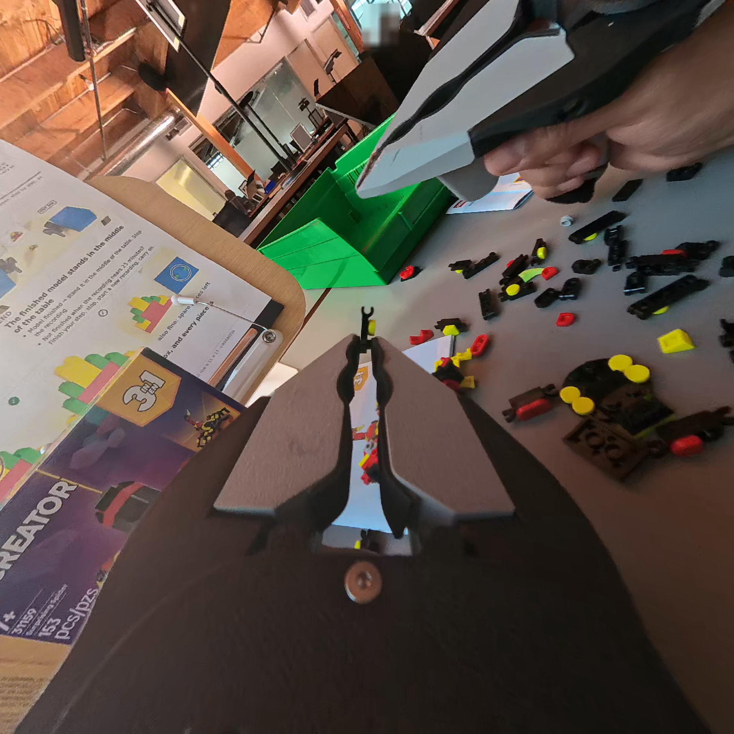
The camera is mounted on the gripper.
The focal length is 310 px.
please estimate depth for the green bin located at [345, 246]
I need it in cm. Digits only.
31.0
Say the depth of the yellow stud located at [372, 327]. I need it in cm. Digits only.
14.3
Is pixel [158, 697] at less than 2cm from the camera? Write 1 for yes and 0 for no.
0
